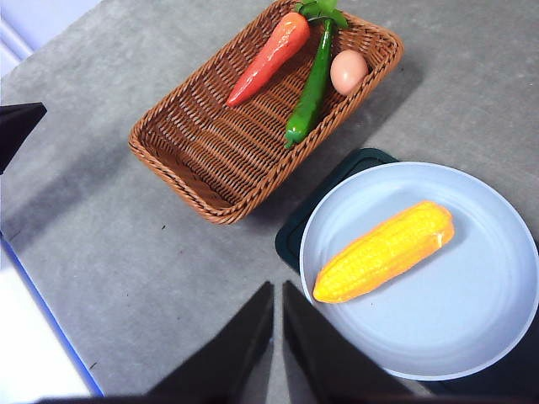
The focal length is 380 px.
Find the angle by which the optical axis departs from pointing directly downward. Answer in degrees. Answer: 31
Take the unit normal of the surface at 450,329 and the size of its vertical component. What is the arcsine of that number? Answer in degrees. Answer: 88
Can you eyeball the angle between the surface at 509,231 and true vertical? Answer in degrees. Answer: 39
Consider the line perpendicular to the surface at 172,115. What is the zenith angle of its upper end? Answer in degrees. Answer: 74
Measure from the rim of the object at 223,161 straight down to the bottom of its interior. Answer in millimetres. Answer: 52
